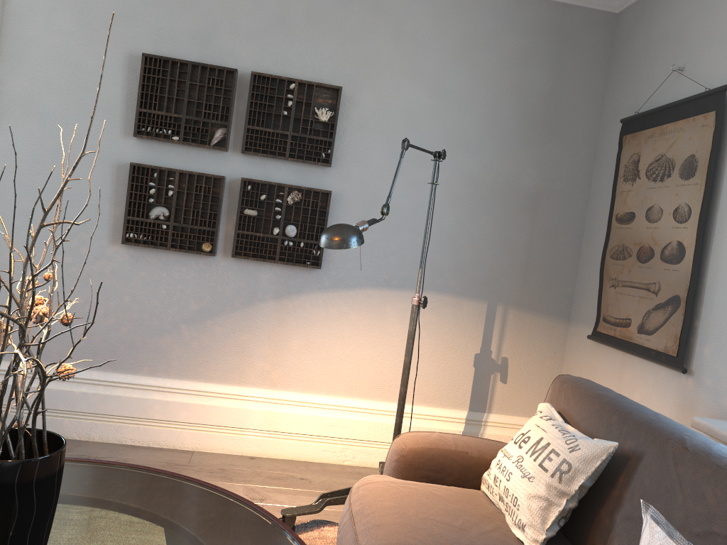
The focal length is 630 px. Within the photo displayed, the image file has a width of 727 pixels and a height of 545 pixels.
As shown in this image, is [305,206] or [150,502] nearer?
[150,502]

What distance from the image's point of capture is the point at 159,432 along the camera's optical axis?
3271mm

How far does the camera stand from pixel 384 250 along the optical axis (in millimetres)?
3399

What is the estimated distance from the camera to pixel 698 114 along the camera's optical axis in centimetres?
258

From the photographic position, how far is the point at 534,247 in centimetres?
350

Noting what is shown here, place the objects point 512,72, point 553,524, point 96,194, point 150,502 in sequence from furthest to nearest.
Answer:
point 512,72, point 96,194, point 553,524, point 150,502

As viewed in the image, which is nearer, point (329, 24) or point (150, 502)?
point (150, 502)

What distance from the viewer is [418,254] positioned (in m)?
3.42

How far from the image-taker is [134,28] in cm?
318

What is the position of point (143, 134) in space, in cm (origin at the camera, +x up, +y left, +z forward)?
(68, 112, 320)

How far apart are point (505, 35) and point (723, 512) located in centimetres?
271

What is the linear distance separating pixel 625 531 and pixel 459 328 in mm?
1858

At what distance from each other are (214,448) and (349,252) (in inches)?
49.6

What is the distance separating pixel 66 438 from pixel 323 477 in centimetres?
133

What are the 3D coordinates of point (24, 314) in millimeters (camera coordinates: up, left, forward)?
(-84, 627, 1165)

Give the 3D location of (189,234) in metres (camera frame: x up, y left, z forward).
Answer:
(0.17, 0.89, 3.22)

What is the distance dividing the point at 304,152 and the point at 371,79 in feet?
1.75

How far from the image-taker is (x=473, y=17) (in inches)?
133

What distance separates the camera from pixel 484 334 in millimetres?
3495

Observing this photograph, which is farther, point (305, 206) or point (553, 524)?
point (305, 206)

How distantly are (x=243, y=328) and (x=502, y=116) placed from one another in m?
1.81

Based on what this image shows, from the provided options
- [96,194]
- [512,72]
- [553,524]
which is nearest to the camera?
[553,524]

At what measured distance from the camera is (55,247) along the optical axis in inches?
44.6
